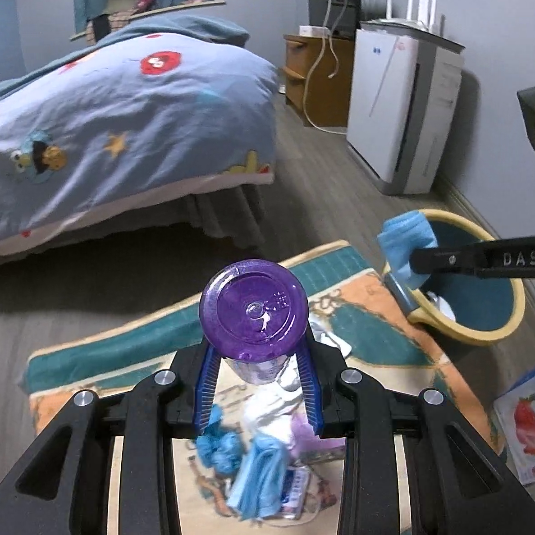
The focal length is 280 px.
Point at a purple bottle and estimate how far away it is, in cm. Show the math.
Position in the image: (253, 305)
Edges: (208, 283), (295, 346)
Size in the image = sqrt((295 - 208)**2 + (346 - 283)**2) = 107 px
True size ~ 3.6 cm
Depth = focal length * true size / size in the image = 280 * 3.6 / 107 = 9.4 cm
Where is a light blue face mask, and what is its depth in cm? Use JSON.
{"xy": [255, 492], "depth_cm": 17.1}
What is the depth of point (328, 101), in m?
1.21
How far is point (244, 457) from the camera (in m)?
0.21
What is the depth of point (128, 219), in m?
0.54
